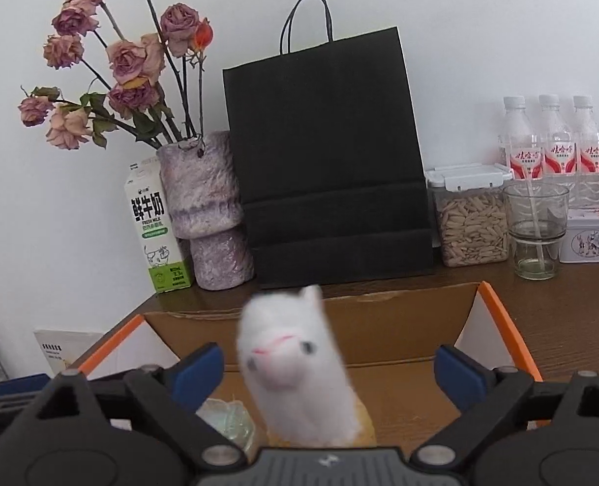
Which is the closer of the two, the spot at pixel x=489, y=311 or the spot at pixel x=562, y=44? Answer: The spot at pixel x=489, y=311 is nearer the lens.
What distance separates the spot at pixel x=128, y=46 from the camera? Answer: The spot at pixel x=128, y=46 sits about 14.9 in away.
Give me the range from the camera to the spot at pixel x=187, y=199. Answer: The spot at pixel x=187, y=199 sits about 20.6 in away.
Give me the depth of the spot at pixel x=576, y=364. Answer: 9.0 in.
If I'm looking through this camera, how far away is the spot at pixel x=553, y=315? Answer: The depth is 12.0 in.
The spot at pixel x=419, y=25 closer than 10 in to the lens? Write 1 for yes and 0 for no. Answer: 0
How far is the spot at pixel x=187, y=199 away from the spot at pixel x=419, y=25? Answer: I'd say 17.4 in.
